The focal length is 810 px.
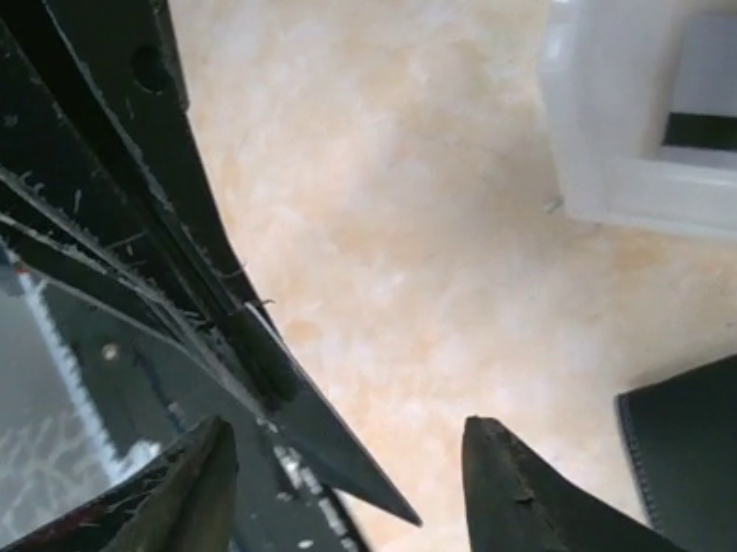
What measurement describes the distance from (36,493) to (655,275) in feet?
1.348

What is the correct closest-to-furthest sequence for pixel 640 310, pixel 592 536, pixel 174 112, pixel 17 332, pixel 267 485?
pixel 592 536, pixel 174 112, pixel 640 310, pixel 267 485, pixel 17 332

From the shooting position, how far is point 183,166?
0.162m

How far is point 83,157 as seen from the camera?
151 millimetres

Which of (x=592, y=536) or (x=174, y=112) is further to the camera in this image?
(x=174, y=112)

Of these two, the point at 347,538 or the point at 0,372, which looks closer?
the point at 347,538

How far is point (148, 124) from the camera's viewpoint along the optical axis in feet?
0.512

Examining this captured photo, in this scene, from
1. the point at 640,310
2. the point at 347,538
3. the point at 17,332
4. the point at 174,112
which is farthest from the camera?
the point at 17,332

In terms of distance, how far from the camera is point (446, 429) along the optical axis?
0.349 m

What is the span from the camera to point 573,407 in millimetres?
317

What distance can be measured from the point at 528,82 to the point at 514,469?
25.2 cm

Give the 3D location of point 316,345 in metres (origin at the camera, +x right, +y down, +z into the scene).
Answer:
(-0.025, 0.035, 0.395)

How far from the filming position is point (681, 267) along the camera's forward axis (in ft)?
0.972

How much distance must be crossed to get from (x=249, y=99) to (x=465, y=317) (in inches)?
6.80

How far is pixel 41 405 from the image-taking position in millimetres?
515

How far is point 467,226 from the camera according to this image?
35.0 cm

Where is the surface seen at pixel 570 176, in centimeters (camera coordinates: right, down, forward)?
(6.9, -3.4, 27.6)

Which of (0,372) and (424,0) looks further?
(0,372)

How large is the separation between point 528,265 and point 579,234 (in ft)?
0.080

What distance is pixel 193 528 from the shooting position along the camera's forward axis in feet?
0.351

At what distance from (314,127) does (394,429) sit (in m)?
0.153

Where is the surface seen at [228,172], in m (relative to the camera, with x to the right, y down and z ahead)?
(-0.074, -0.055, 0.436)

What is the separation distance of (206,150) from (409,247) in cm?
14.5
